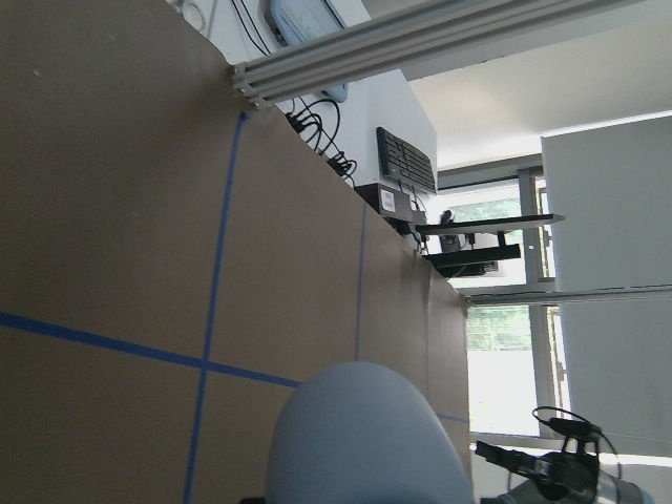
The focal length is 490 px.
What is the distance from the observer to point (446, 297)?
4.889 feet

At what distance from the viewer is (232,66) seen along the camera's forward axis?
0.68 meters

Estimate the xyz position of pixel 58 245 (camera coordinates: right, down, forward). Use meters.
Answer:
(-0.252, -0.008, 0.442)

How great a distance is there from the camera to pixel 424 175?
1.67 meters

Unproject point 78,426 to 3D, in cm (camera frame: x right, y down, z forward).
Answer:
(-23.5, 15.7, 44.3)

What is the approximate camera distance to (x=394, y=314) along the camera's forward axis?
111.4 cm

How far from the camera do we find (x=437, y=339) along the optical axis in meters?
1.36

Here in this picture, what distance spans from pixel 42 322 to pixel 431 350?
103.5 centimetres

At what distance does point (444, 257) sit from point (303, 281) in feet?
2.41

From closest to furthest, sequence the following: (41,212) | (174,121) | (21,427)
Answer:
(21,427) < (41,212) < (174,121)

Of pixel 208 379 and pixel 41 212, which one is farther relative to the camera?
pixel 208 379

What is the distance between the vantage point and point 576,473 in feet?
2.54

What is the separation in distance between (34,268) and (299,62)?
396 mm

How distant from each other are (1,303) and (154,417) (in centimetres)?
19.7

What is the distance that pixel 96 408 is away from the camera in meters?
0.46

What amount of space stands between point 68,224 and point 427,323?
101.2 cm

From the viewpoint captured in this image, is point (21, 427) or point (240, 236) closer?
point (21, 427)

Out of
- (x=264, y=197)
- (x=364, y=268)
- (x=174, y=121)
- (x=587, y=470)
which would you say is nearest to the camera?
(x=174, y=121)

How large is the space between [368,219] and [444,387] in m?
0.61

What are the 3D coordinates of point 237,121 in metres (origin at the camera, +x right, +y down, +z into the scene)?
(-0.138, -0.187, 0.685)

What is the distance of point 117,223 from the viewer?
49.8 centimetres

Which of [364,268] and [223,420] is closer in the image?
[223,420]

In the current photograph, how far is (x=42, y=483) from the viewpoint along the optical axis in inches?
16.12
